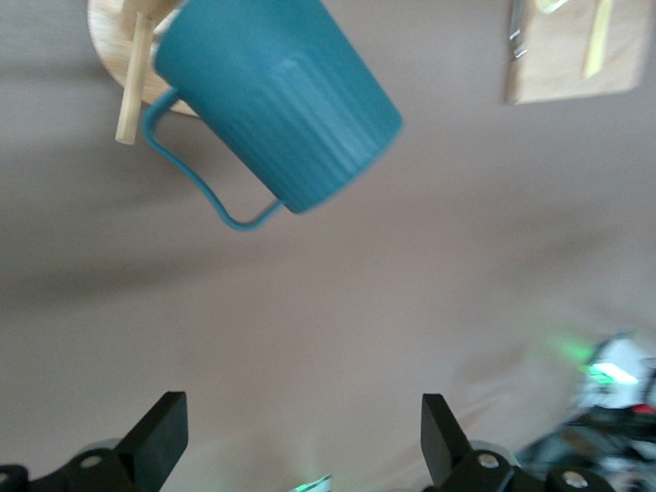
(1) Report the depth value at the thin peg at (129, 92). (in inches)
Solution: Around 9.2 inches.
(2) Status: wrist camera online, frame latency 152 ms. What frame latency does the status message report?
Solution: The reported frame latency is 152 ms.
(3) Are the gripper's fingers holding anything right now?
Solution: No, the gripper's fingers are apart with nothing held between them.
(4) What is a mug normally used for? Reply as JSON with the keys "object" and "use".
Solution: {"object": "mug", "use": "holding drinks such as coffee or tea"}
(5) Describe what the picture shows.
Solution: A blue mug sits on a pale surface near wooden items, with two black gripper fingers at the bottom and a blurry cluttered area with a green glow at the lower right.
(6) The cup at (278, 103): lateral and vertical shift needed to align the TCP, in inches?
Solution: Left 0.4 inches and up 4.8 inches.
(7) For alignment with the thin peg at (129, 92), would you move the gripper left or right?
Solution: Left.
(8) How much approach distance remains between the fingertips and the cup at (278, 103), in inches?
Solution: Around 0.4 inches.
